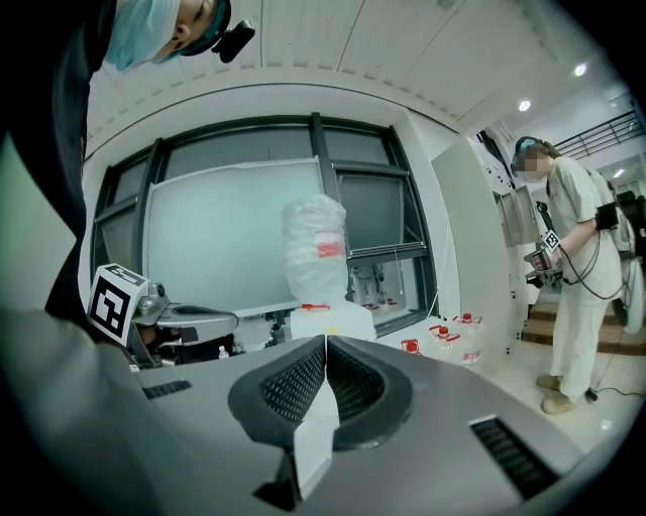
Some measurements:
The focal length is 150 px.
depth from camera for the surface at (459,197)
around 0.964 m
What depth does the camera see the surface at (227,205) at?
around 1.110 m
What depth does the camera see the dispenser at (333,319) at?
around 0.526 m
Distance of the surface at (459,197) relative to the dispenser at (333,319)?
around 1.369 m
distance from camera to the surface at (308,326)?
around 0.507 m
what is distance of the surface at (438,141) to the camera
around 1.288 m
